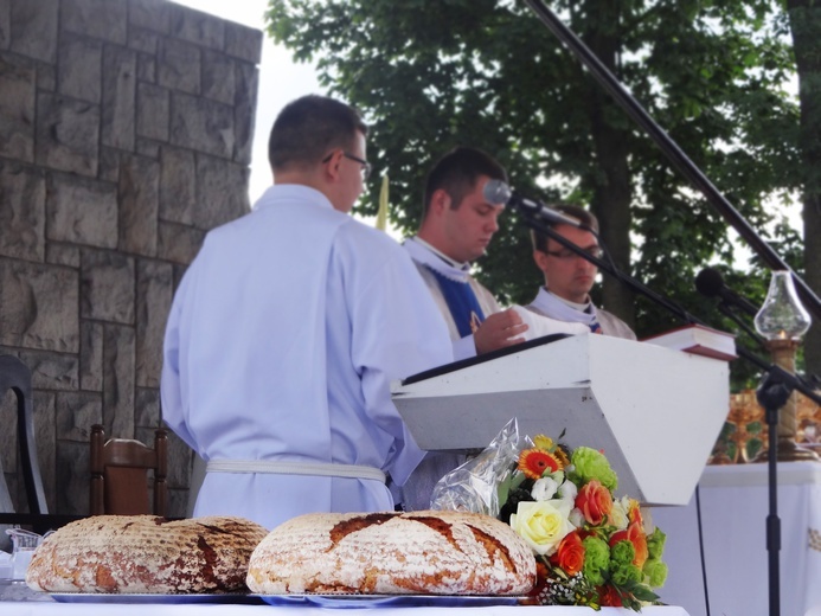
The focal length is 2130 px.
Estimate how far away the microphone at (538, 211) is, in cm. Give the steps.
Opposite edges: (483, 190), (582, 222)
Real span across the view ≈ 25.6 cm
Apparent span = √((582 - 483)² + (222 - 190)²) = 104 px
Depth = focal length × real span / apparent span = 2130 × 25.6 / 104 = 524.3 cm
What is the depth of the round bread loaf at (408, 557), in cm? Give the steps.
Opposite edges: (250, 556), (535, 557)
Real span across the view ≈ 28.6 cm
Apparent span = √((535 - 250)² + (557 - 556)²) = 285 px
Depth = focal length × real span / apparent span = 2130 × 28.6 / 285 = 213.7 cm
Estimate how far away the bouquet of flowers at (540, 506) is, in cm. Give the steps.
Opposite edges: (484, 449), (659, 604)
Real span across the view ≈ 28.1 cm
Apparent span = √((659 - 484)² + (604 - 449)²) = 234 px
Depth = focal length × real span / apparent span = 2130 × 28.1 / 234 = 255.8 cm
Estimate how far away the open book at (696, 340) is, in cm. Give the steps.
Opposite edges: (648, 339), (736, 358)
Real span across the view ≈ 23.7 cm
Apparent span = √((736 - 648)² + (358 - 339)²) = 90 px
Depth = focal length × real span / apparent span = 2130 × 23.7 / 90 = 560.9 cm
